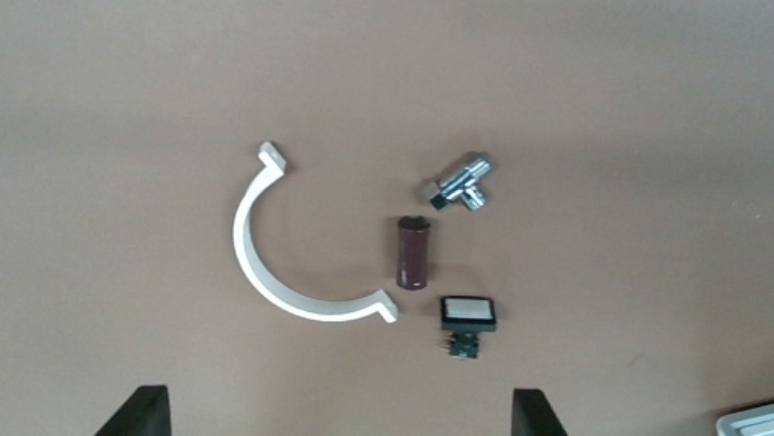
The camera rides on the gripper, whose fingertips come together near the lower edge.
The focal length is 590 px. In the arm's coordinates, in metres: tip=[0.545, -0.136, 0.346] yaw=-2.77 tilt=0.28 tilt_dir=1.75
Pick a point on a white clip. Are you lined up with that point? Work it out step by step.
White clip: pixel (257, 269)
Where the gripper would land: (386, 124)
Gap right in the image ≈ -0.121 m
Gap up in the image ≈ -0.135 m
Image right, in the arm's axes = (cos(yaw), sin(yaw)) = (cos(-2.77), sin(-2.77)) = (-0.932, -0.363)
Image up, in the arm's axes = (-sin(yaw), cos(yaw)) = (0.363, -0.932)
Move = gap right · image right + gap up · image up = -0.121 · (-0.932, -0.363) + (-0.135) · (0.363, -0.932) = (0.064, 0.170) m
New position = tip + move = (0.545, -0.136) + (0.064, 0.170) = (0.609, 0.034) m
Distance to move = √(0.064² + 0.170²) = 0.182 m
Lined up (within 0.02 m)? 0.182 ≥ 0.02, so no
